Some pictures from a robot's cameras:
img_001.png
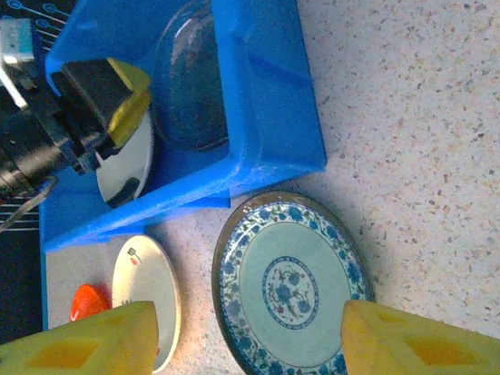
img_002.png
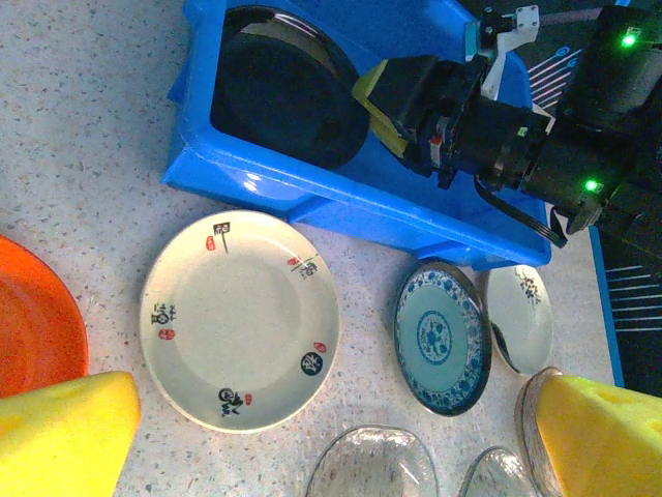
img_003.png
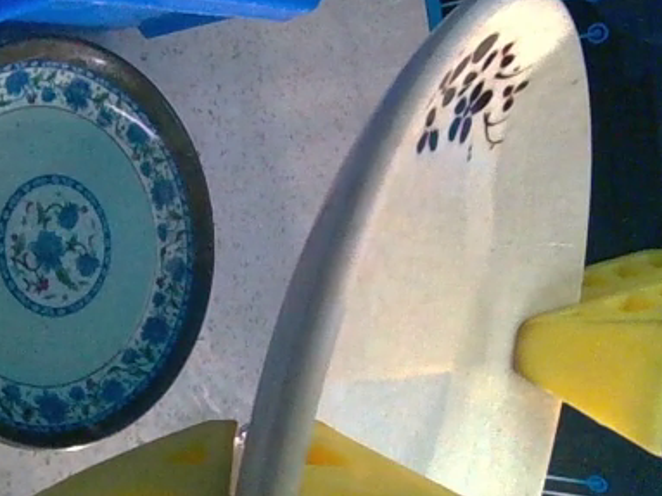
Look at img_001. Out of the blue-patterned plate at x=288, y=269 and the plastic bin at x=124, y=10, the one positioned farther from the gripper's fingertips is the plastic bin.
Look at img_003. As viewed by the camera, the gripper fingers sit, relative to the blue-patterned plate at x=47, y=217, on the right.
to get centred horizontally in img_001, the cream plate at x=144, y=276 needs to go right.
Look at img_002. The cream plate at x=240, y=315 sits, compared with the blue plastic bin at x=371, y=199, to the left in the photo.
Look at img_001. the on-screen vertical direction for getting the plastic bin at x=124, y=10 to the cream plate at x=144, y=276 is down
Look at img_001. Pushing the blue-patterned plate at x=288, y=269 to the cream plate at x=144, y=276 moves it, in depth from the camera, farther
